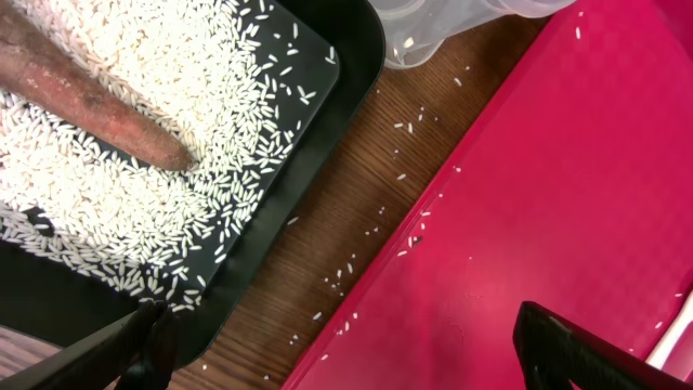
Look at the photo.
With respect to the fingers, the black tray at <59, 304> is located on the left.
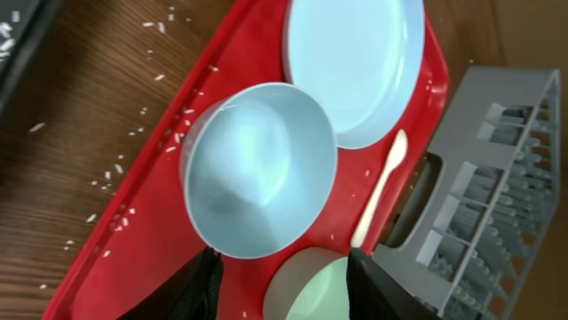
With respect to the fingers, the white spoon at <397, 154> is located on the right.
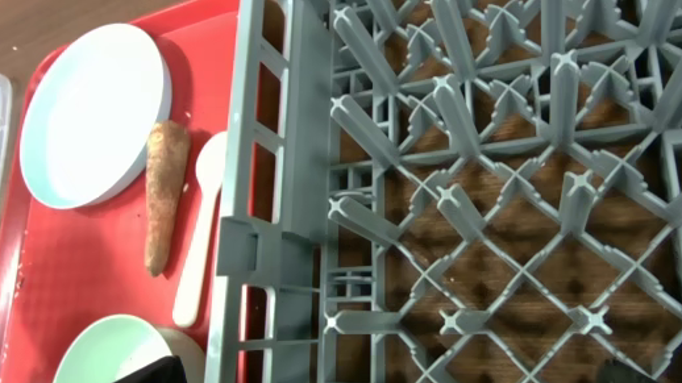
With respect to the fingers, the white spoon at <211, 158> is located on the left.
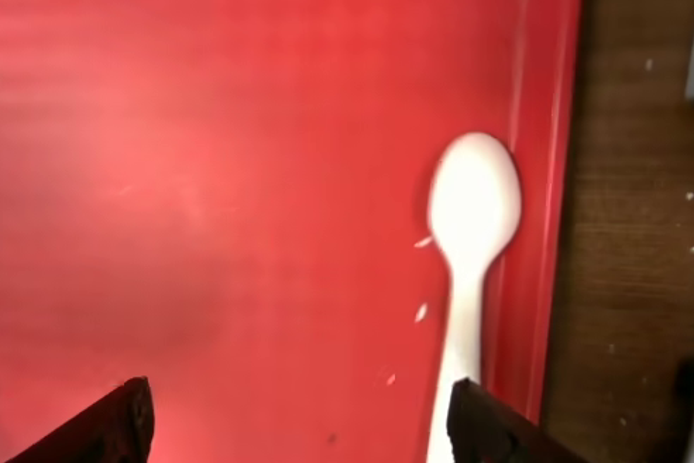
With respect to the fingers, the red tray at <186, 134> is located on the left.
